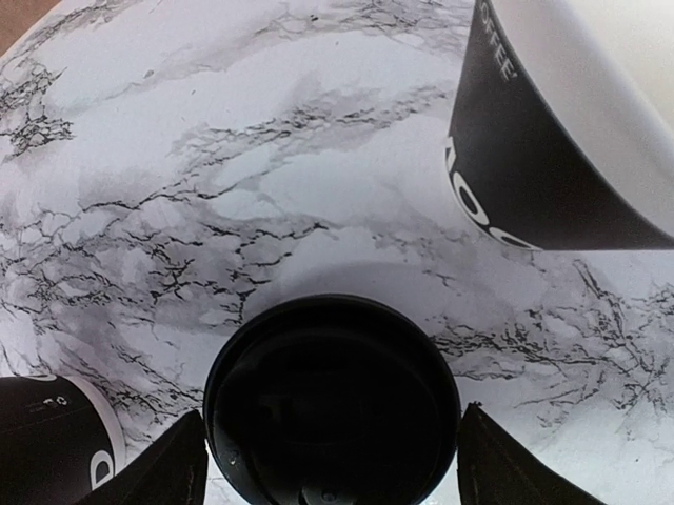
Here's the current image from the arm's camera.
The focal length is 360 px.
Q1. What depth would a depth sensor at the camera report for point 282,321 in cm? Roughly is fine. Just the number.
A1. 10

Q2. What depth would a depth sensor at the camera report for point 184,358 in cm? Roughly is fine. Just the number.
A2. 14

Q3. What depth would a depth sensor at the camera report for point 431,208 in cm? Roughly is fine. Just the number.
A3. 14

